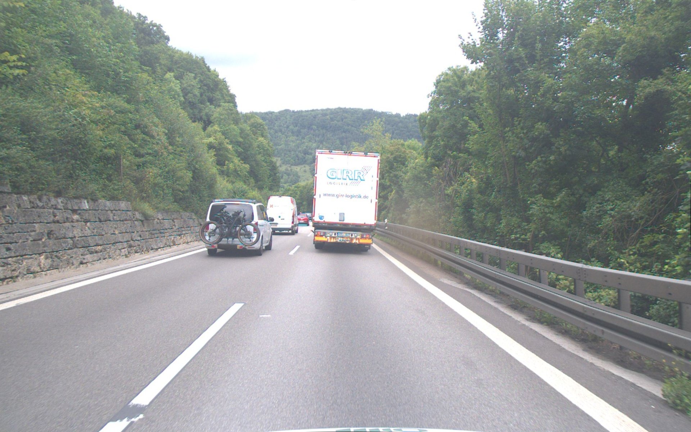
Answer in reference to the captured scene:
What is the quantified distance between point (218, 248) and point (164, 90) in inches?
518

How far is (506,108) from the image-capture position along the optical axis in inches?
951

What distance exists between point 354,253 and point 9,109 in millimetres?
13968

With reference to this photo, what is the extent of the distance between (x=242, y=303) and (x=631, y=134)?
1469 cm

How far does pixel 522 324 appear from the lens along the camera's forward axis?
8.65 metres

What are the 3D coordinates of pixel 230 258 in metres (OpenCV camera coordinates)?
(-3.92, 1.42, 18.92)

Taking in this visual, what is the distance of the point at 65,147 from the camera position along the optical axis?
49.3 ft

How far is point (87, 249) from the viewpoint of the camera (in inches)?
592

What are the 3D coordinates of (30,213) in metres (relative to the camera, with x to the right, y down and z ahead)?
(-6.95, 0.01, 12.60)

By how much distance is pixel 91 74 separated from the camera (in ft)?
67.6

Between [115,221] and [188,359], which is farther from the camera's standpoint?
[115,221]

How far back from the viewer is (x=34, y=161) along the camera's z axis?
12829 mm

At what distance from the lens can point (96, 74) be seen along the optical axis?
20.4 m

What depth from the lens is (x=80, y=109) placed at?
15696mm

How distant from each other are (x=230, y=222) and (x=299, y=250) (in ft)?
20.6

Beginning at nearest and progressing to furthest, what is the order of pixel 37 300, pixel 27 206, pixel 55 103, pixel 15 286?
pixel 37 300
pixel 15 286
pixel 27 206
pixel 55 103

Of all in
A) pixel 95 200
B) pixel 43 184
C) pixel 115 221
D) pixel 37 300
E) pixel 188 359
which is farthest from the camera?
pixel 115 221

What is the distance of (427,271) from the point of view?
17035 mm

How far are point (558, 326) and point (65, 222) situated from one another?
11590 millimetres

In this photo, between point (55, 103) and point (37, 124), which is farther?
point (55, 103)

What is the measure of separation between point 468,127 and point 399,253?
1006 cm

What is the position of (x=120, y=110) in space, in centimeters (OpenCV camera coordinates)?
(-803, -339, 2023)
